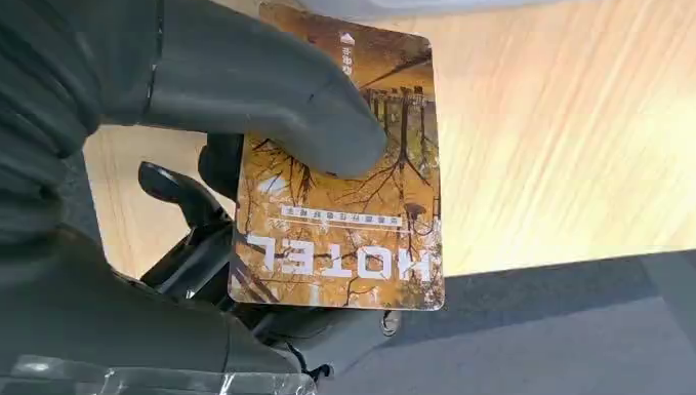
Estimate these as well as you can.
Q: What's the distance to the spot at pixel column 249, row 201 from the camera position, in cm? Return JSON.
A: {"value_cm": 10.6}
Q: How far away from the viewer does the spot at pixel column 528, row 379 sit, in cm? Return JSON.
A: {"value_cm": 202.2}
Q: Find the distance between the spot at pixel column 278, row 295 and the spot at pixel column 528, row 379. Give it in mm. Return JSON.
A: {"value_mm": 2269}
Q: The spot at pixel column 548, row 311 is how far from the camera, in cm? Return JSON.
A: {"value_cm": 176.2}
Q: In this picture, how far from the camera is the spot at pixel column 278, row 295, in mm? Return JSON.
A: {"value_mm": 102}
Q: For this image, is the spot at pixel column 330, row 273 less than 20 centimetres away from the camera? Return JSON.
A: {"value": true}
